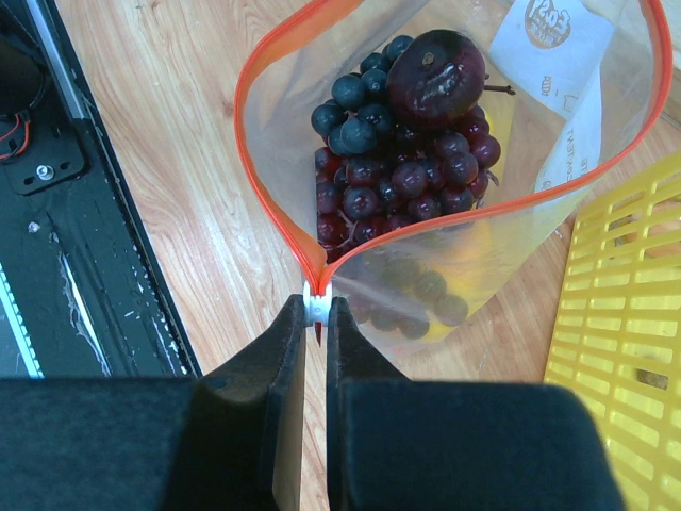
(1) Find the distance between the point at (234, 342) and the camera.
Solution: The camera is 371 millimetres from the point at (234, 342).
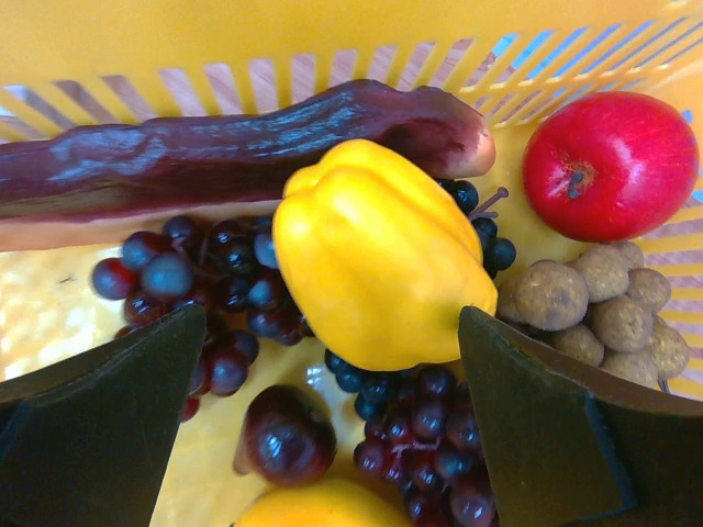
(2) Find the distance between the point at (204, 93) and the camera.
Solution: The camera is 155 millimetres from the point at (204, 93).
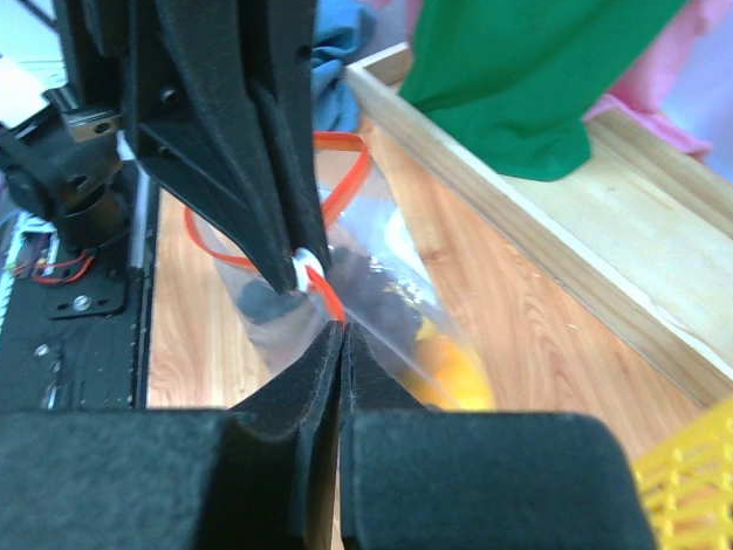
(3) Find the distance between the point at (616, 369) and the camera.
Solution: The camera is 437 millimetres from the point at (616, 369).
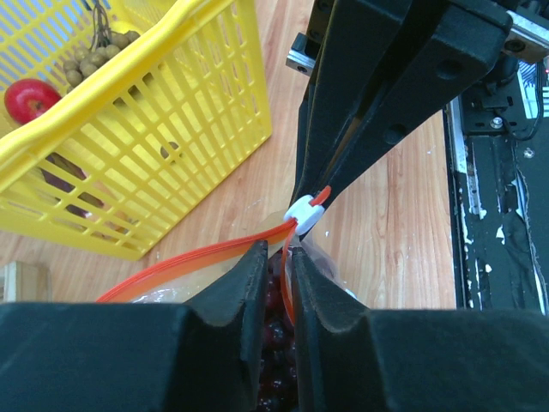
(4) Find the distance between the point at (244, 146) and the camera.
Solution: The camera is 431 millimetres from the point at (244, 146).
